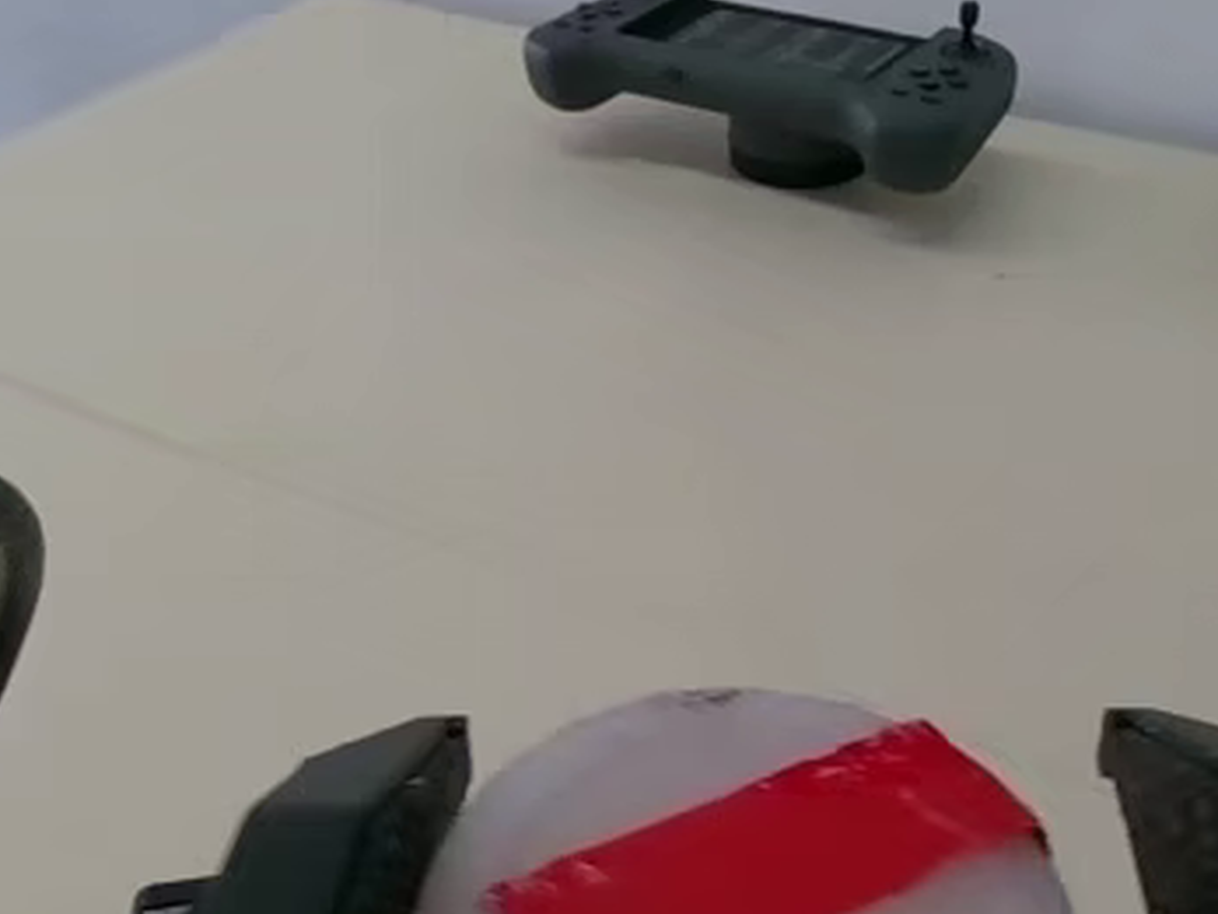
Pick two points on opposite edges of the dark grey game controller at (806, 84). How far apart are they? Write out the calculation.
True span ≈ 20.8 cm
Edge pixels: (526, 37), (1002, 117)
Apparent span = √((1002 − 526)² + (117 − 37)²) = 483 px
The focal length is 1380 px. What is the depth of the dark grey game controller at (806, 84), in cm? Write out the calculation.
Depth = focal length × true span / apparent span = 1380 × 20.8 / 483 = 59.4 cm
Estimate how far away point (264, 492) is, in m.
0.445
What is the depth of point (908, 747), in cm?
8.8
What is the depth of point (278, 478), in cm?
45.0
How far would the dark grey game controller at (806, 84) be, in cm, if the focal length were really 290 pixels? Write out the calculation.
Depth = focal length × true span / apparent span = 290 × 20.8 / 483 = 12.5 cm
